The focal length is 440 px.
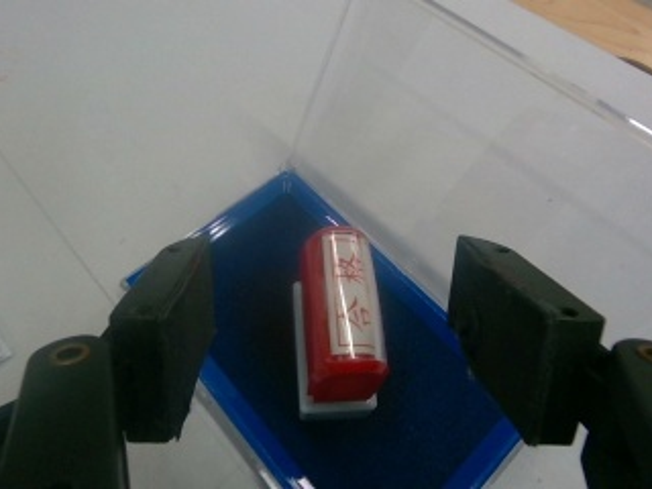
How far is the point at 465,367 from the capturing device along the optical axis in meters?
0.157

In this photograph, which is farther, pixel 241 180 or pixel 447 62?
pixel 447 62

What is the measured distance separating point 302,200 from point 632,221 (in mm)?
153

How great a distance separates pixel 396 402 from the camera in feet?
0.494

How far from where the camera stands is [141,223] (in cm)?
19.4

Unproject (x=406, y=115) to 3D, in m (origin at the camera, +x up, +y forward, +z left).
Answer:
(0.068, 0.237, -0.042)

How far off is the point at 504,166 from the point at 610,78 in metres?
0.099

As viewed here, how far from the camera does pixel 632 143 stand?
23.8 centimetres

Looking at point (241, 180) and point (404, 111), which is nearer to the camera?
point (241, 180)

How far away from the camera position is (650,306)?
19.3 centimetres

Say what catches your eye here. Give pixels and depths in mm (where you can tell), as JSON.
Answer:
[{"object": "blue-lined case", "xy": [263, 306], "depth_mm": 163}, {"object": "red cylinder stamp", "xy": [343, 310]}]

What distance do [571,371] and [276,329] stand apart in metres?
0.104

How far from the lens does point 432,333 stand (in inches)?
6.42

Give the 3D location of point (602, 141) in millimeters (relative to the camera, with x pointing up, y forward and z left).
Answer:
(53, 237, -141)

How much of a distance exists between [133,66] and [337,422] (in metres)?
0.219

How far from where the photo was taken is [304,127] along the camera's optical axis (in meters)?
0.229

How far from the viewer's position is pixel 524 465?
0.159m

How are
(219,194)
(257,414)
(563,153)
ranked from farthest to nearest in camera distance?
(563,153)
(219,194)
(257,414)
